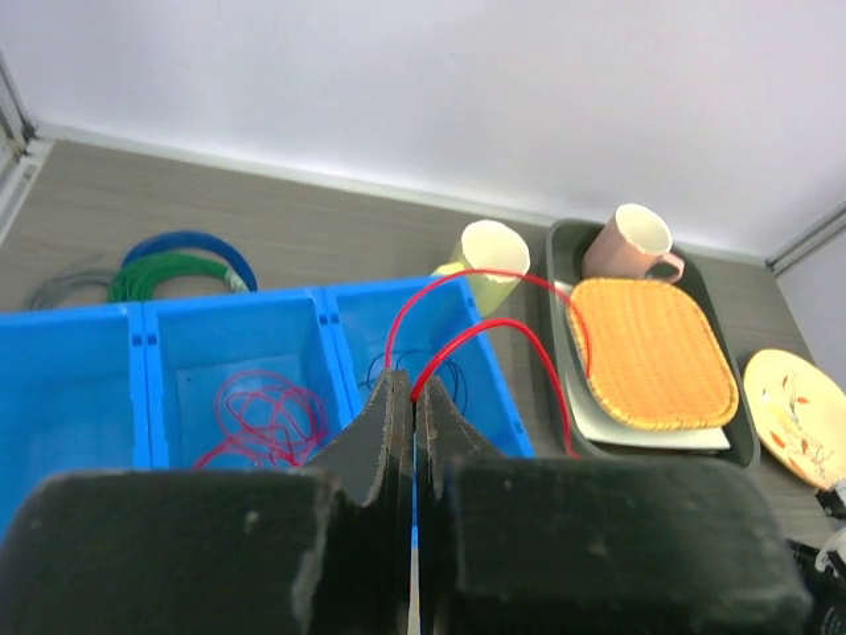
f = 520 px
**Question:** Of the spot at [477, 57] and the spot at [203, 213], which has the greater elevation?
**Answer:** The spot at [477, 57].

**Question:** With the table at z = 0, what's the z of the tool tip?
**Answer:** 38 cm.

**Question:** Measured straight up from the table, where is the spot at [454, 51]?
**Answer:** 21 cm.

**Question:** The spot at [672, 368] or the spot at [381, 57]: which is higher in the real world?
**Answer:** The spot at [381, 57].

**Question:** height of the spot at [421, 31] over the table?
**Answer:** 22 cm.

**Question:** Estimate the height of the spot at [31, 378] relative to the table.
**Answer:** 3 cm.

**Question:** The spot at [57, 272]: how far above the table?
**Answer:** 0 cm.

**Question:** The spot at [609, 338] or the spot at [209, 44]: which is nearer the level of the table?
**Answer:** The spot at [609, 338].

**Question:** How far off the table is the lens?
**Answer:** 51 cm.

